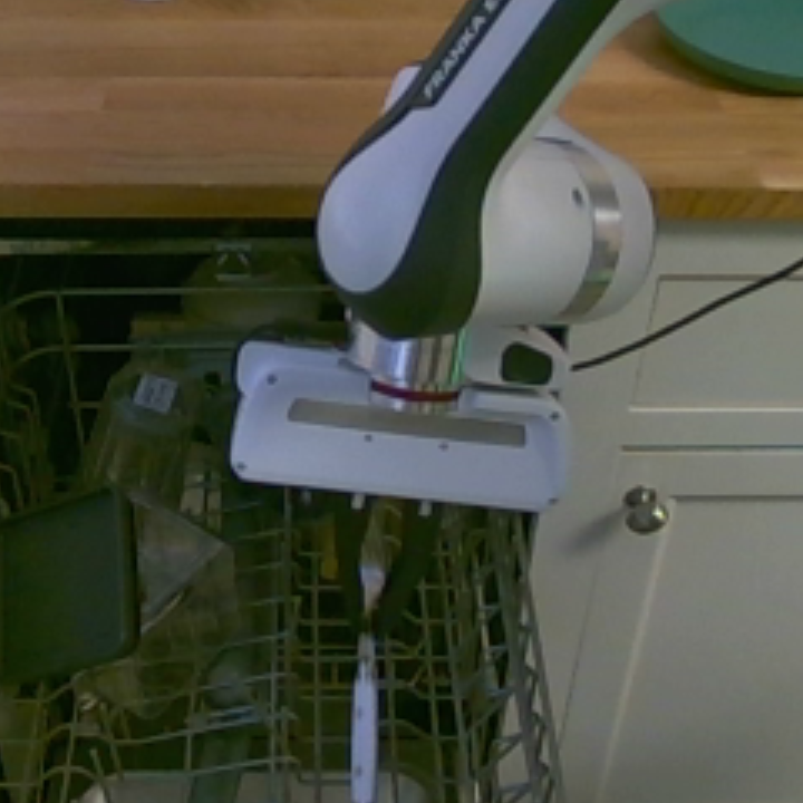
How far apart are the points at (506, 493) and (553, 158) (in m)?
0.23
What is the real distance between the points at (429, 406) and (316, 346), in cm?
7.5
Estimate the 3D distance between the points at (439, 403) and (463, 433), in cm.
3.0
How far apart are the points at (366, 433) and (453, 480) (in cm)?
5.9
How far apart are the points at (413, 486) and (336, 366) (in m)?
0.09
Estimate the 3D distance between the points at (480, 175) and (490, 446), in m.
0.24
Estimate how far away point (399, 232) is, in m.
0.60
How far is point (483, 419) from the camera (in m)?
0.78
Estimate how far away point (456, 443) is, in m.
0.78
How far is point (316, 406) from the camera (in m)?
0.77
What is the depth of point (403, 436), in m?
0.78
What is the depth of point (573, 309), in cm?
66.3
